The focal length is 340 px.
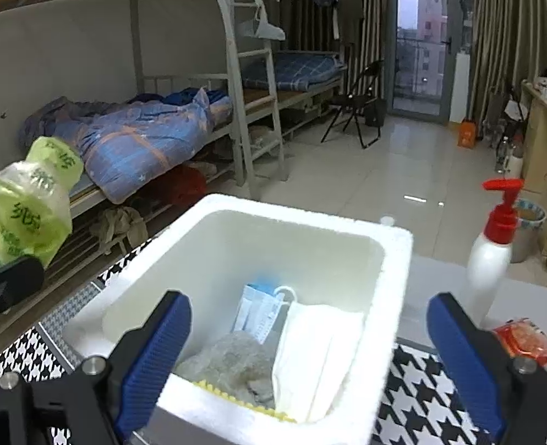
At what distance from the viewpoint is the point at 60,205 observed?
0.415ft

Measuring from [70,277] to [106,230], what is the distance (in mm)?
313

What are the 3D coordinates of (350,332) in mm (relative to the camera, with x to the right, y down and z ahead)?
(59, 87, 250)

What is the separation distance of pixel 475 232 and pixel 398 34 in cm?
259.6

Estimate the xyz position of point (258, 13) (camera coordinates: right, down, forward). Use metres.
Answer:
(-0.119, -1.241, 1.743)

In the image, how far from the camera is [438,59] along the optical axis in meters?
3.022

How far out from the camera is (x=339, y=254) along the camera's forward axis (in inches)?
9.32

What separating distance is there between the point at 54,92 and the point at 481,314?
2.399 metres

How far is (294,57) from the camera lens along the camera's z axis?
128.05 inches

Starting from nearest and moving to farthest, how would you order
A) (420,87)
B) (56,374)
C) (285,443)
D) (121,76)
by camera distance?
(285,443)
(56,374)
(121,76)
(420,87)

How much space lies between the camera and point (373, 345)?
0.150 metres

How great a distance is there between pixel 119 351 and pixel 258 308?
7.66 inches

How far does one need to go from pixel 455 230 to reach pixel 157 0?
272.9 cm

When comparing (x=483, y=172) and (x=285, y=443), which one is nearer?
(x=285, y=443)

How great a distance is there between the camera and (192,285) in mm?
257

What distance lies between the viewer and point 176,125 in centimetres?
144.5

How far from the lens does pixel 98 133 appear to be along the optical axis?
1.295 meters

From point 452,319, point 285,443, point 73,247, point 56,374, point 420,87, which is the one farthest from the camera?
point 420,87

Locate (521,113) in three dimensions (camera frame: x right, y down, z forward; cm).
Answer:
(202.9, -88.1, 211.7)

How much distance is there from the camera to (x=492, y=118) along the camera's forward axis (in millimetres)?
2475

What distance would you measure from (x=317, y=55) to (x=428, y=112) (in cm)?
141.6

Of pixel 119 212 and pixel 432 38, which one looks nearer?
pixel 119 212

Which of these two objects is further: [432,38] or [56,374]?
[432,38]
